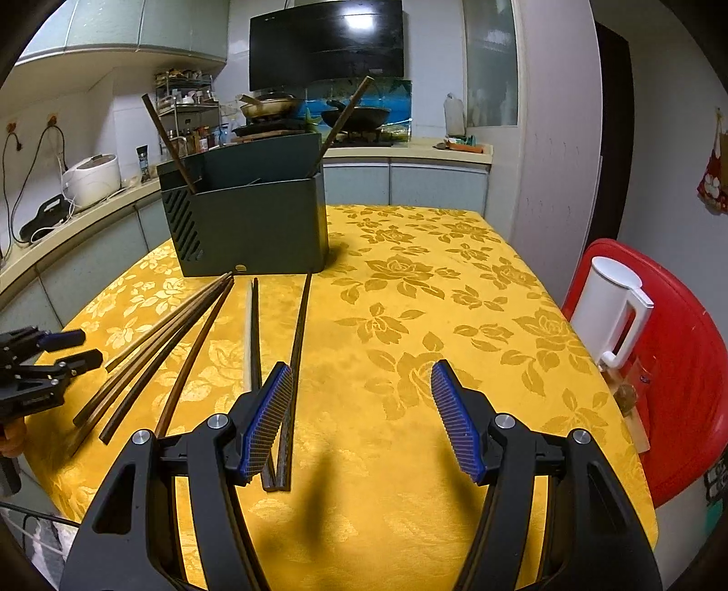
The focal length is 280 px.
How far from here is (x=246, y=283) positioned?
0.316 metres

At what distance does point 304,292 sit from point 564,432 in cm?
27.6

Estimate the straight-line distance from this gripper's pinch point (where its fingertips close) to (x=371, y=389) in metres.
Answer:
0.066

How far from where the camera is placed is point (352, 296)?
0.949 feet

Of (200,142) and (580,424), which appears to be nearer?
(580,424)

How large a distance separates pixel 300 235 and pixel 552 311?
29.4cm

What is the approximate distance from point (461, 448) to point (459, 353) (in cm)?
14.8

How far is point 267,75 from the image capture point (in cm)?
109.5

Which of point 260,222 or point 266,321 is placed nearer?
point 266,321

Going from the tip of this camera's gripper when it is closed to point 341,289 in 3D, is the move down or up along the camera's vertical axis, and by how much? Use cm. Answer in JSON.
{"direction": "up", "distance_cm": 4.6}

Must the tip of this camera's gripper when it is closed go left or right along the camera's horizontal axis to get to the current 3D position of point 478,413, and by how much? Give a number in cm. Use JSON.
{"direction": "right", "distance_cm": 3.7}

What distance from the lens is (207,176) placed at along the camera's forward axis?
0.301m

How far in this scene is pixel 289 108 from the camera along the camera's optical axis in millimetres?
1075

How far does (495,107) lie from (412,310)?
102.4cm

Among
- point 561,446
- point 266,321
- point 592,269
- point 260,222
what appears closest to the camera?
point 561,446

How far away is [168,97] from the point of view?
88.8 centimetres

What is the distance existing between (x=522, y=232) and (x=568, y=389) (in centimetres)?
73.3

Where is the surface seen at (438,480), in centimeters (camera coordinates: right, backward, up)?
(4.3, -13.0, -10.3)

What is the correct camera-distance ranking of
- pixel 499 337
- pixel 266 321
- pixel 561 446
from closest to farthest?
pixel 561 446
pixel 499 337
pixel 266 321

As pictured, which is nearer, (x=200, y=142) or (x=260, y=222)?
(x=260, y=222)

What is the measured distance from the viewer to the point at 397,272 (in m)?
0.333

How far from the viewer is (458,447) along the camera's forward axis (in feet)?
0.258

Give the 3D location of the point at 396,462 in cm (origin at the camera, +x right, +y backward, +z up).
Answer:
(2.0, -14.3, -9.5)

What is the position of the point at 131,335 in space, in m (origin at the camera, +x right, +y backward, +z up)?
(-0.256, -0.233, -0.042)

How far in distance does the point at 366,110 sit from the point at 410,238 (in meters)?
0.903

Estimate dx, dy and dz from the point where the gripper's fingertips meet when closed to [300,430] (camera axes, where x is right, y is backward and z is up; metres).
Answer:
(-0.040, -0.032, -0.047)

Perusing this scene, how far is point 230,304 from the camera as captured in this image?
281 millimetres
